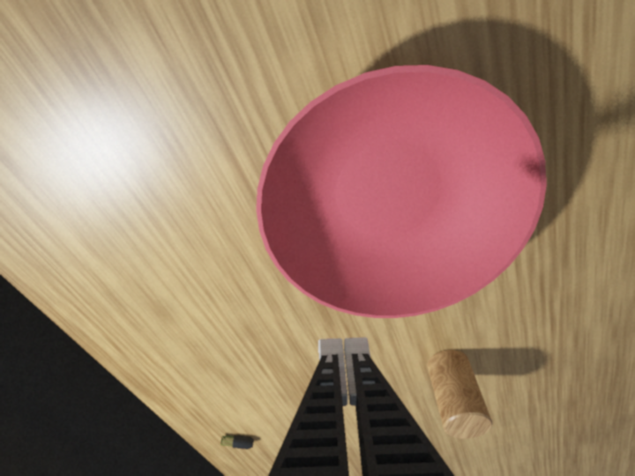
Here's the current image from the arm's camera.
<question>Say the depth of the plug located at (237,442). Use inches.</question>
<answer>From where the picture was taken, the plug located at (237,442) is about 17 inches away.</answer>
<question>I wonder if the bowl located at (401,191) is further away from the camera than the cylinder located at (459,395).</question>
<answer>no</answer>
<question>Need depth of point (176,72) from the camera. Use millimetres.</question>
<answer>The distance between the lens and point (176,72) is 217 millimetres.</answer>
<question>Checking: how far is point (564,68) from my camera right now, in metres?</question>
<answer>Along the camera's viewing axis, point (564,68) is 0.21 metres out.</answer>
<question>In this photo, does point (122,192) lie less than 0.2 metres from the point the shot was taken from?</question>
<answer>no</answer>
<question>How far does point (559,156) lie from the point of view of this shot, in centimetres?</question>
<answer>From the lens, point (559,156) is about 24 centimetres away.</answer>
